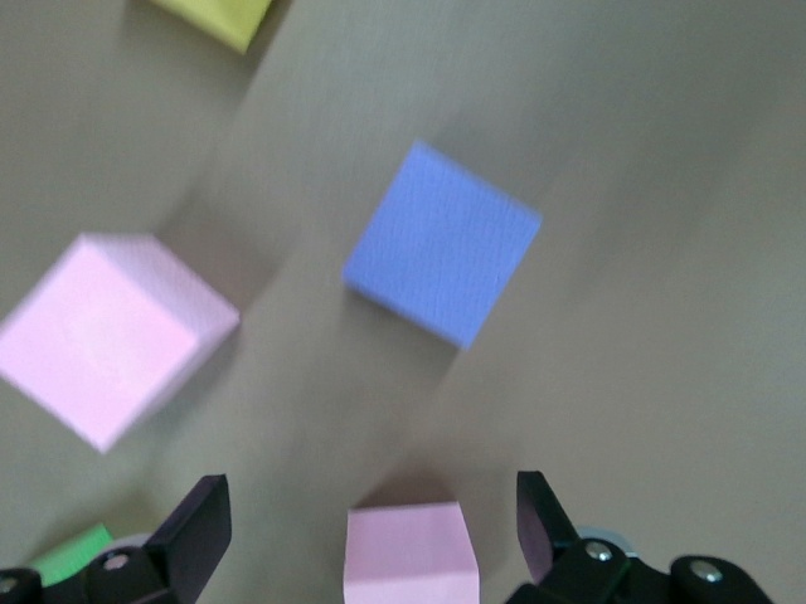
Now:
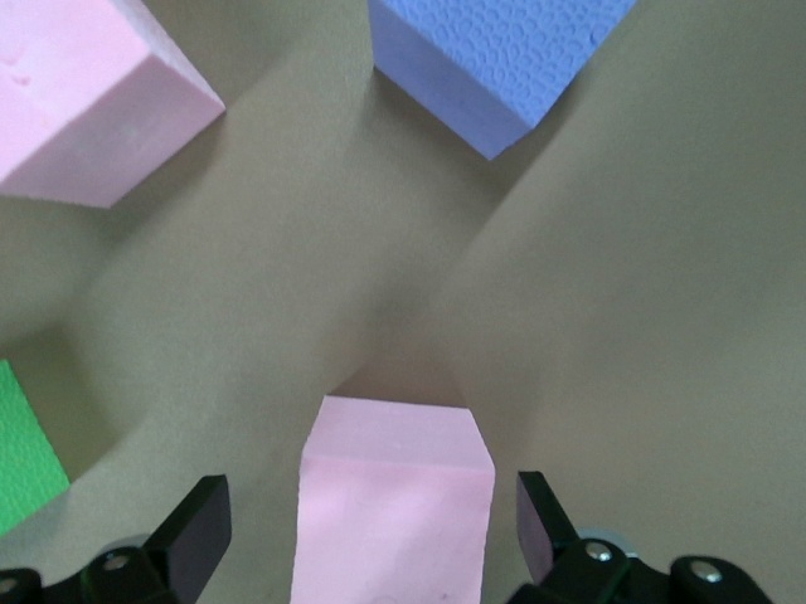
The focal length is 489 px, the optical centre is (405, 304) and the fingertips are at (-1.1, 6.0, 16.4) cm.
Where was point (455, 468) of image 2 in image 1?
[450, 575]
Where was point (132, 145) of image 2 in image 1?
[183, 374]
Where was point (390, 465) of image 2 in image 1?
[406, 585]
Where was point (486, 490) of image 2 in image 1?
[474, 589]
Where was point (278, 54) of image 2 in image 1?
[274, 270]
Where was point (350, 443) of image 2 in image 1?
[374, 563]
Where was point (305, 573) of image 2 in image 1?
out of view
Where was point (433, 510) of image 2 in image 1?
out of view
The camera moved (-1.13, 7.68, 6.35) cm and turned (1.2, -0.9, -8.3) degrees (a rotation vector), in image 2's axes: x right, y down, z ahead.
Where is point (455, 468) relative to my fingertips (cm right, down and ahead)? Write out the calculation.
Match in image 1: (450, 575)
Lens distortion: small
Without the rotation = (450, 575) rotated by (-1.2, 0.9, 8.3) degrees = (417, 593)
Parallax in y = 593 - 468 = 125 px
Pixels from centre = 593 - 304 = 289 px
Depth = (focal length · move down - pixels from centre · move ahead) / parallax = (489 · 7.68 - 289 · 6.35) / 125 = (3755.52 - 1835.15) / 125 = 1920.37 / 125 = 15.4 cm
Right of the camera = (x - centre x) · depth / focal length = (455 - 405) · 15.4 / 489 = 1.6 cm
Down from the camera = (y - centre y) · depth / focal length = (468 - 304) · 15.4 / 489 = 5.2 cm
Offset = (right, down, depth) - fingertips = (1.6, 5.2, 15.4) - (-1.1, 6.0, 16.4) = (2.7, -0.8, -1.0) cm
Is that point where the fingertips would close? maybe
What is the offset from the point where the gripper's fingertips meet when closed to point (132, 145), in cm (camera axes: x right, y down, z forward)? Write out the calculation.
Match in image 1: (183, 374)
Lens distortion: small
Without the rotation = (183, 374) rotated by (-1.2, 0.9, 8.3) degrees = (183, 352)
Parallax in y = 352 - 145 = 207 px
Pixels from centre = 352 - 304 = 48 px
Depth = (focal length · move down - pixels from centre · move ahead) / parallax = (489 · 7.68 - 48 · 6.35) / 207 = (3755.52 - 304.8) / 207 = 3450.72 / 207 = 16.7 cm
Right of the camera = (x - centre x) · depth / focal length = (132 - 405) · 16.7 / 489 = -9.3 cm
Down from the camera = (y - centre y) · depth / focal length = (145 - 304) · 16.7 / 489 = -5.4 cm
Offset = (right, down, depth) - fingertips = (-9.3, -5.4, 16.7) - (-1.1, 6.0, 16.4) = (-8.2, -11.4, 0.3) cm
Is that point where the fingertips would close? no
